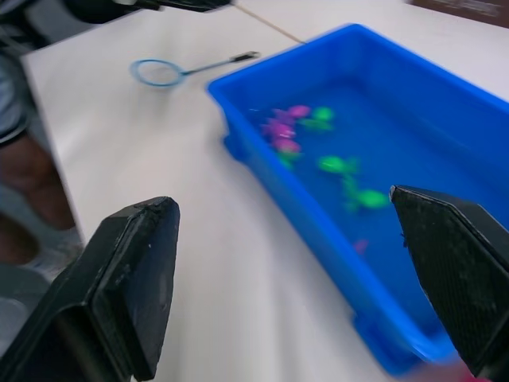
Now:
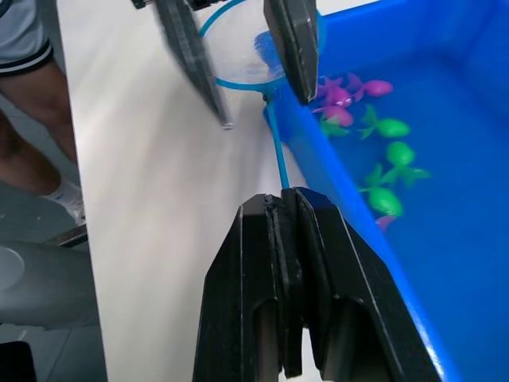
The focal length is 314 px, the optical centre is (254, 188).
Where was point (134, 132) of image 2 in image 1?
[119, 172]
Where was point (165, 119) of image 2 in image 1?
[145, 158]
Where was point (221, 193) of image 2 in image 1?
[198, 206]
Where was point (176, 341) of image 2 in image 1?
[178, 322]
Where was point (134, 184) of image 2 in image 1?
hidden
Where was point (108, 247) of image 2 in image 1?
hidden
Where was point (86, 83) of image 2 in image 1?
[72, 140]
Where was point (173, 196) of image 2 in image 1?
hidden
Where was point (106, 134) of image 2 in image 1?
[95, 177]
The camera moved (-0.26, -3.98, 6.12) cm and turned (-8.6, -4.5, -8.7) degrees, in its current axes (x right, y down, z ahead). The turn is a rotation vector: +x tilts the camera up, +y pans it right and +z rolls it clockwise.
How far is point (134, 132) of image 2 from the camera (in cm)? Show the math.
Match in image 1: (119, 172)
Lens distortion: small
Corrected for the turn = (119, 172) rotated by (8.6, 4.5, 8.7) degrees = (152, 107)
Disparity in y = 107 - 132 = -25 px
Pixels from centre = 107 - 188 = -81 px
Depth = (focal length × move down - pixels from centre × move ahead) / disparity = (314 × (-3.98) - (-81) × 6.12) / (-25) = (-1249.72 - (-495.72)) / (-25) = -754 / (-25) = 30.2 cm
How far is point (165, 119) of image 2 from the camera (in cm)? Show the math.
Match in image 1: (145, 158)
Lens distortion: small
Corrected for the turn = (145, 158) rotated by (8.6, 4.5, 8.7) degrees = (178, 96)
Disparity in y = 96 - 119 = -23 px
Pixels from centre = 96 - 188 = -92 px
Depth = (focal length × move down - pixels from centre × move ahead) / disparity = (314 × (-3.98) - (-92) × 6.12) / (-23) = (-1249.72 - (-563.04)) / (-23) = -686.68 / (-23) = 29.9 cm
